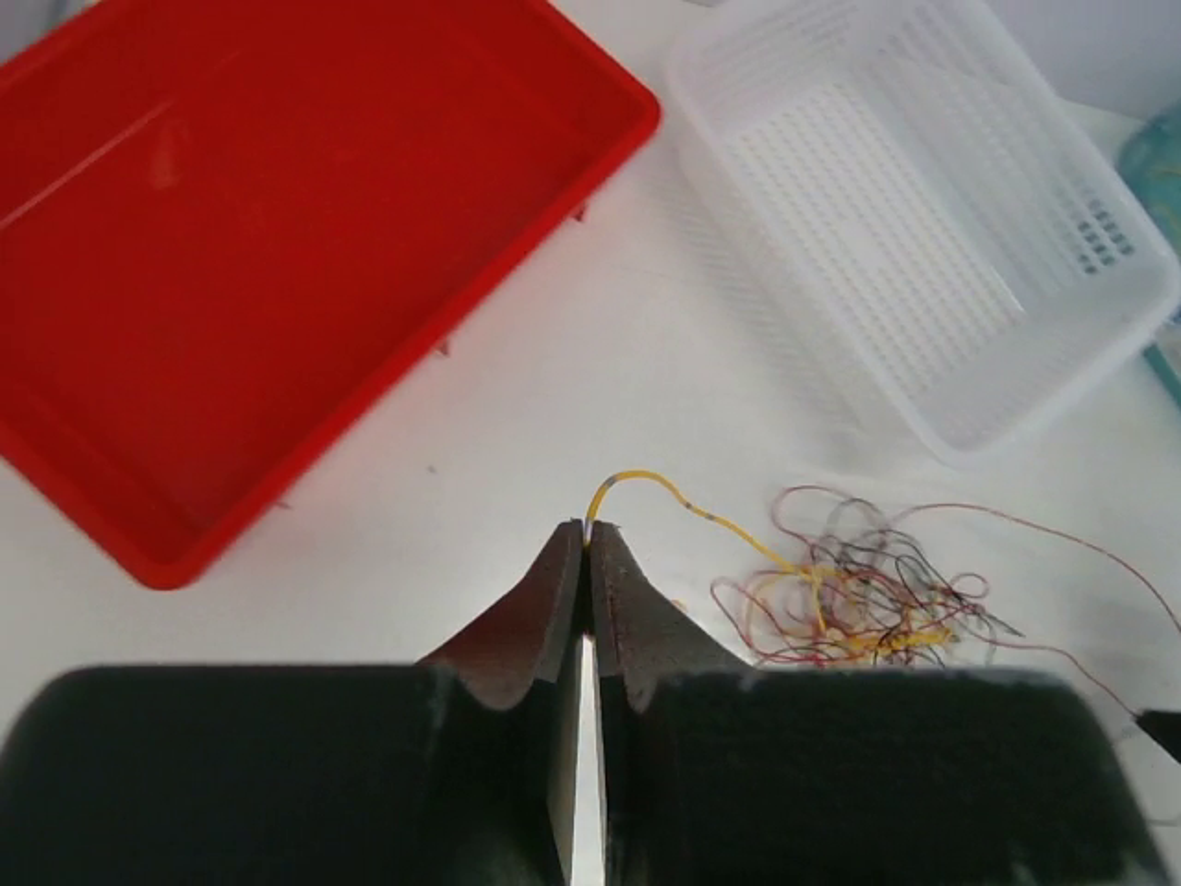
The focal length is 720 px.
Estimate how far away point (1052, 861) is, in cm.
2.7
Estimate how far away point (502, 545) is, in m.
0.498
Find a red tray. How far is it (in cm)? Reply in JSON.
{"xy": [264, 194], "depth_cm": 52.3}
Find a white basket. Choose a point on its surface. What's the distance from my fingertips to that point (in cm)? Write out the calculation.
Where the fingertips would meet: pixel (564, 545), depth ≈ 14.9 cm
White basket: pixel (953, 257), depth ≈ 57.0 cm
Ahead = object depth − fingertip depth = 57.0 − 14.9 = 42.1 cm
Right of the fingertips ≈ 31.0 cm
Down from the fingertips ≈ -18.3 cm
Straight-line distance = √(ahead² + right² + down²) = √(42.1² + 31.0² + (-18.3)²) = 55.4 cm
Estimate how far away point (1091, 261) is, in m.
0.543
